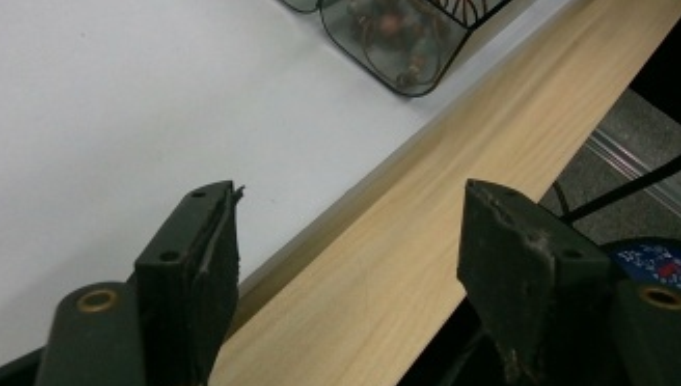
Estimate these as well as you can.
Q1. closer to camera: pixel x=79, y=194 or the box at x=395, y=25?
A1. pixel x=79, y=194

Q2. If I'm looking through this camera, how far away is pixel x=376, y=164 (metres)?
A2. roughly 0.171 m

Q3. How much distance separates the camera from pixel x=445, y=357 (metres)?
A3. roughly 0.165 m

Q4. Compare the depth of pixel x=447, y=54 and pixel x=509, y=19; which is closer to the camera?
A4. pixel x=447, y=54

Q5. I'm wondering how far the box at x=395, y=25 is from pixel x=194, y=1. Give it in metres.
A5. roughly 0.090 m

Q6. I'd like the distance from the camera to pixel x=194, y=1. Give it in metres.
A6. roughly 0.189 m

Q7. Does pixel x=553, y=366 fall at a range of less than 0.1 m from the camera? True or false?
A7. true

